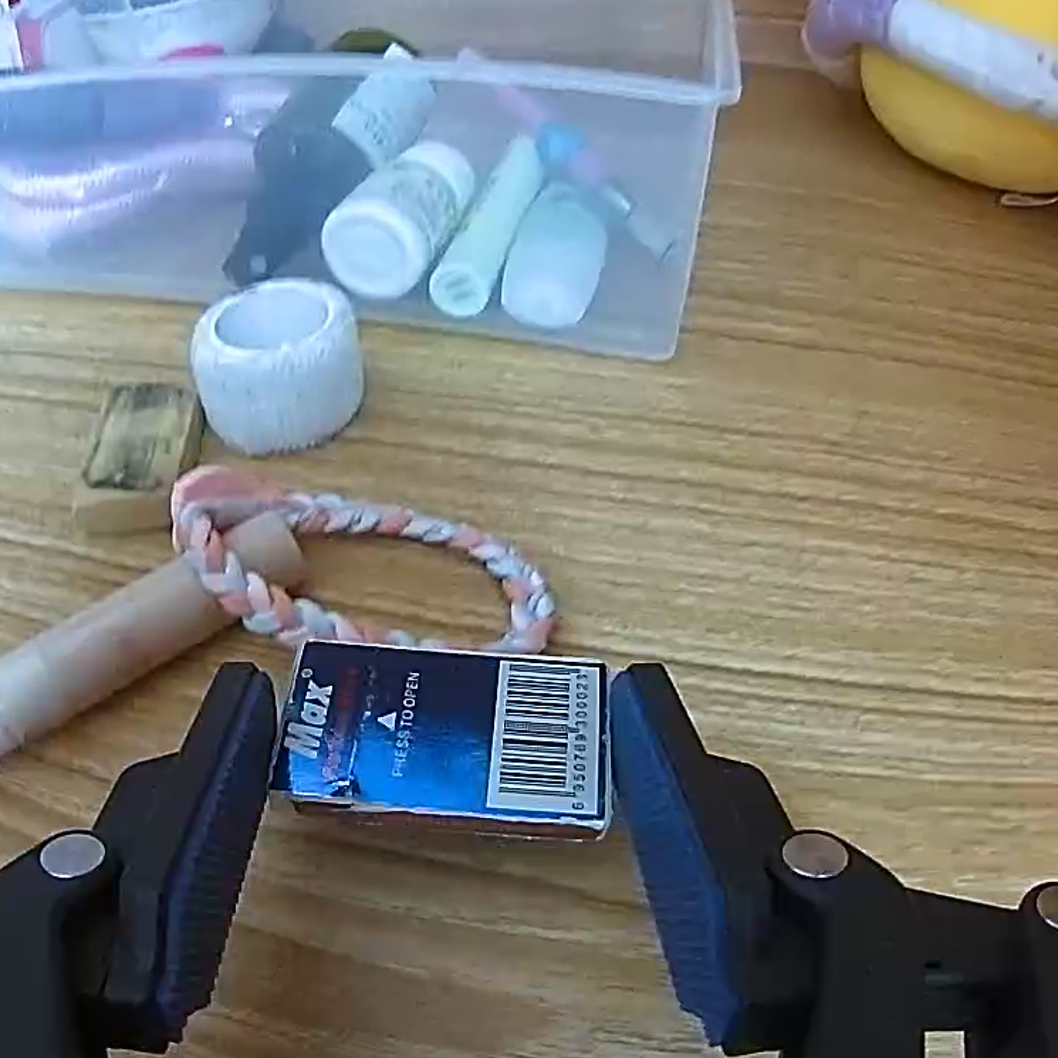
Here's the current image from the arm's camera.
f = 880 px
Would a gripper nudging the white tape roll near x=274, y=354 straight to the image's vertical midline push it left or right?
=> right
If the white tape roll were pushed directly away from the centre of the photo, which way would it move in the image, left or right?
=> left
